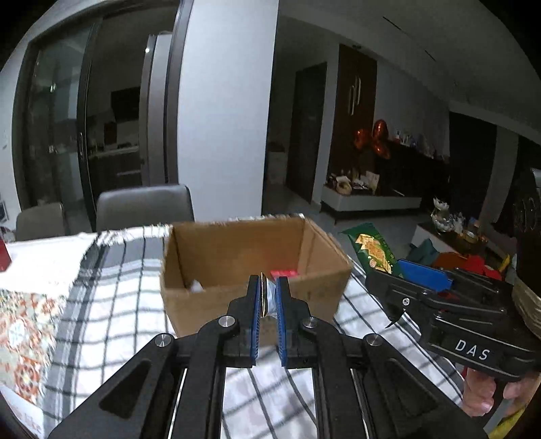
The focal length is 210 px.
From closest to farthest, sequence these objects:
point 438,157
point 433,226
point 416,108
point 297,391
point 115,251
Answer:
1. point 297,391
2. point 115,251
3. point 433,226
4. point 416,108
5. point 438,157

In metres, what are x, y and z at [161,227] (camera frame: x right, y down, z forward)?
(-0.333, -0.007, 0.593)

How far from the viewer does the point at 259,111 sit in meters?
1.21

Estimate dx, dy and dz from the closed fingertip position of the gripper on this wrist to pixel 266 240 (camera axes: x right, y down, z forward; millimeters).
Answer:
(-3, -16, 229)

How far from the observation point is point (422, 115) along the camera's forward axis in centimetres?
248.9

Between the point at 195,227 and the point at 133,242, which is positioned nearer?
the point at 195,227

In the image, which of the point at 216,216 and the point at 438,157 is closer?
the point at 216,216

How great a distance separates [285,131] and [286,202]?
136.3cm

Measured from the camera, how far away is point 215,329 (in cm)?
7.3

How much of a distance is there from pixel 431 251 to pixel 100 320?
814 mm

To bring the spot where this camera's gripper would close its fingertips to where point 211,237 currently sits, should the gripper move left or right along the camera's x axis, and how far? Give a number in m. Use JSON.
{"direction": "left", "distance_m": 0.090}

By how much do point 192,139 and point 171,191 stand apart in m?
0.70

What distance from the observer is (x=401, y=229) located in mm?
2489

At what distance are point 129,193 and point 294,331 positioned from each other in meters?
0.73

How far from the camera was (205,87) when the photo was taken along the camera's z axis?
40.23 inches

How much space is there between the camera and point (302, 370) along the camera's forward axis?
0.823 feet

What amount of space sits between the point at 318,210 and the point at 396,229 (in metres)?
1.15

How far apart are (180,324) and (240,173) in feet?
4.20

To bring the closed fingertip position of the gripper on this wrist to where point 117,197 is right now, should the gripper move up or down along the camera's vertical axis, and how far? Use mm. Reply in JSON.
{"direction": "up", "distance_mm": 145}

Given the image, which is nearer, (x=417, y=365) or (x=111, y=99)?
(x=417, y=365)

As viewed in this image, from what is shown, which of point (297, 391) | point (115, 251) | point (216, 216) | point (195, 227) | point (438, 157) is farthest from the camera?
point (438, 157)

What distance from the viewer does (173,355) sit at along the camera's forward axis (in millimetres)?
61

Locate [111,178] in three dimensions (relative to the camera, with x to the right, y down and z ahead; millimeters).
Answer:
(-2474, -805, 2542)

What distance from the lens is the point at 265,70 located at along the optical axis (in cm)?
107.2

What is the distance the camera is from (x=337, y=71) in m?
1.88

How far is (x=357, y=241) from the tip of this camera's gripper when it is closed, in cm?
7.4

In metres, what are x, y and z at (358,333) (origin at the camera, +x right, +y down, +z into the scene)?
(0.161, 0.185, 0.312)
